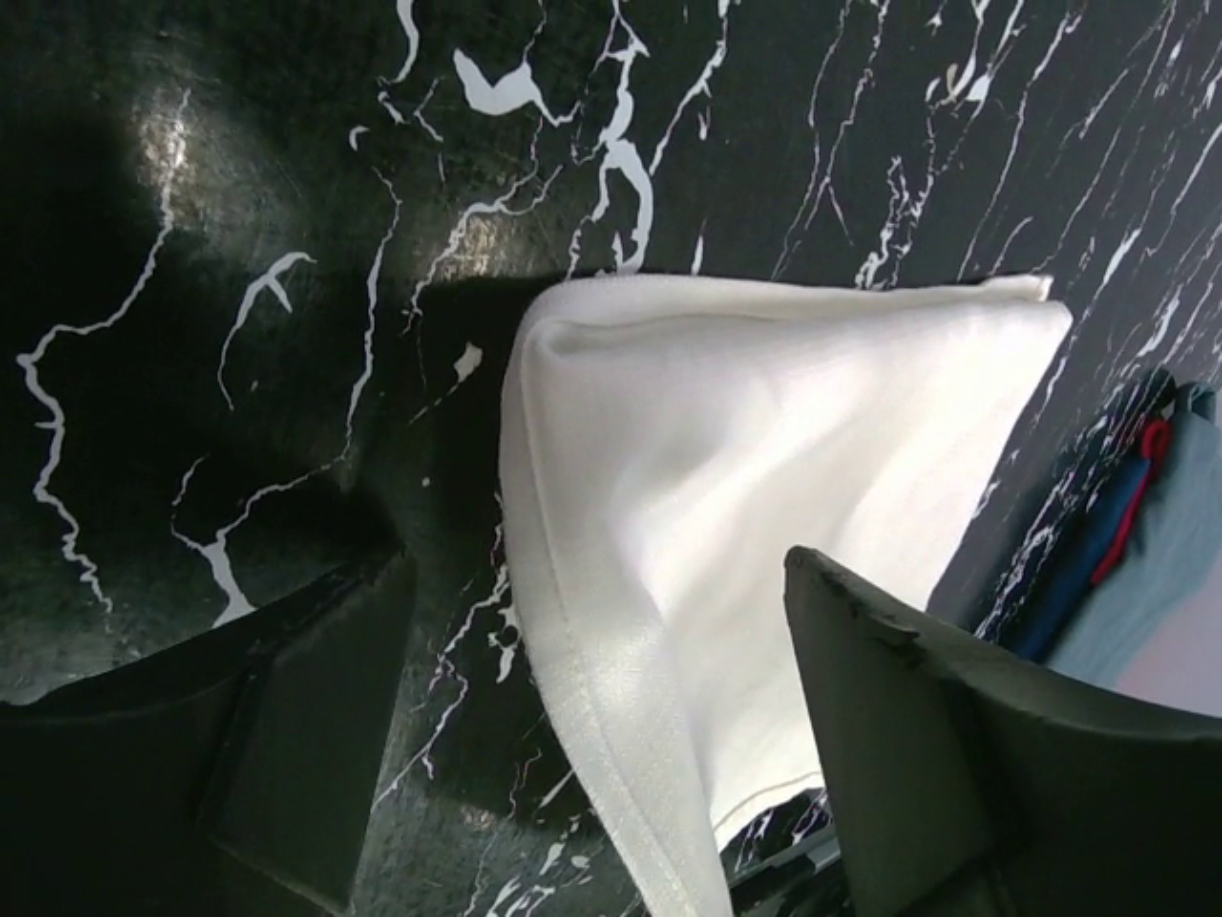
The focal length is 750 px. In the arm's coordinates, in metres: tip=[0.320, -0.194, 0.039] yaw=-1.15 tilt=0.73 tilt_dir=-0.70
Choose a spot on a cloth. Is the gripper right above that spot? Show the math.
Cloth: pixel (697, 428)
Where the gripper would land: (584, 545)
Gap right in the image ~ 0.038 m
Gap up in the image ~ 0.011 m
Image right, in the arm's axes = (cos(yaw), sin(yaw)) = (cos(-1.15), sin(-1.15)) = (0.408, -0.913)
Image up, in the arm's axes = (-sin(yaw), cos(yaw)) = (0.913, 0.408)
Move = gap right * image right + gap up * image up = 0.038 * (0.408, -0.913) + 0.011 * (0.913, 0.408) = (0.026, -0.030) m
New position = tip + move = (0.320, -0.194) + (0.026, -0.030) = (0.346, -0.224) m
Distance to move = sqrt(0.026**2 + (-0.030)**2) = 0.040 m
Lined up (within 0.02 m)? 0.040 >= 0.02, so no
